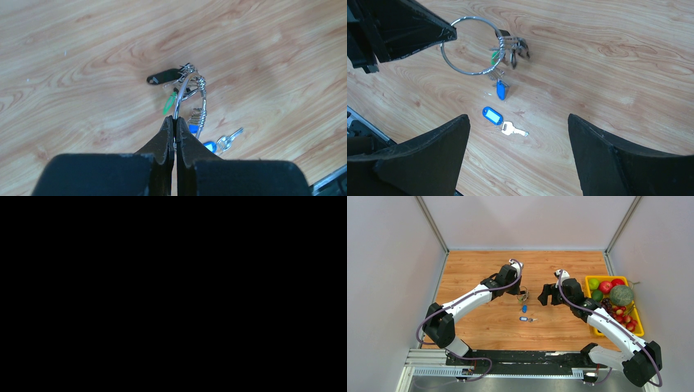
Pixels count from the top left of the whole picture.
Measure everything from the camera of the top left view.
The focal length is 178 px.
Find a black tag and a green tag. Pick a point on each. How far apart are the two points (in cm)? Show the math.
Black tag: at (164, 76), depth: about 27.9 cm
Green tag: at (169, 102), depth: about 28.3 cm
Offset across the image: about 4.2 cm
Depth offset = 28.3 - 27.9 = 0.4 cm
Straight-line distance = sqrt(offset across the image^2 + depth offset^2) = sqrt(4.2^2 + 0.4^2) = 4.2 cm
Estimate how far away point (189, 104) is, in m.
0.291
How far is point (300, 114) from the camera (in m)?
0.328
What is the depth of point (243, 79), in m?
0.304
